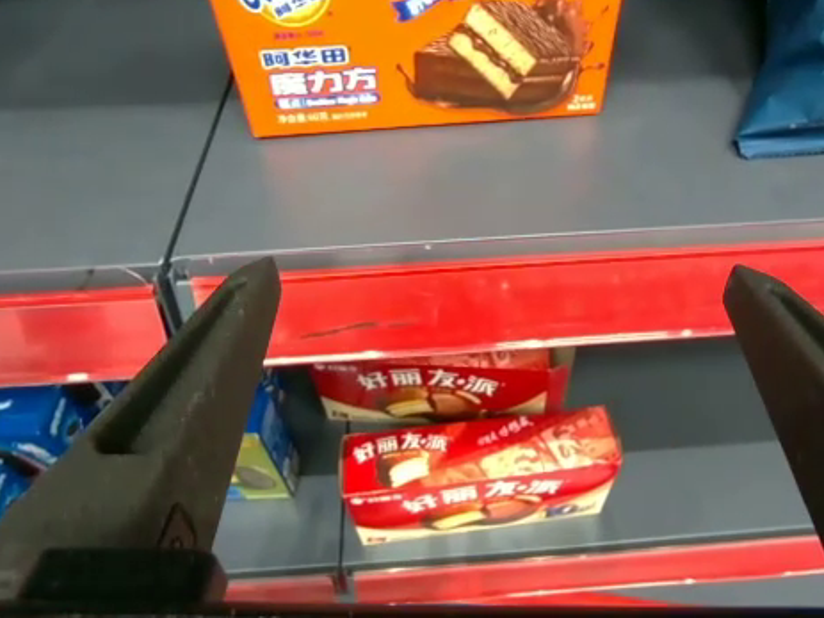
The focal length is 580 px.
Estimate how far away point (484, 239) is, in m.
0.245
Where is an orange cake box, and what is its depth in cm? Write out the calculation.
Position in the image: (415, 48)
Edges: (228, 56), (611, 56)
Size in the image = 611 - 228 = 383 px
True size ~ 17.9 cm
Distance = focal length * true size / size in the image = 580 * 17.9 / 383 = 27.1 cm
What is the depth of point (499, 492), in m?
0.536
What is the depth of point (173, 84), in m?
0.334
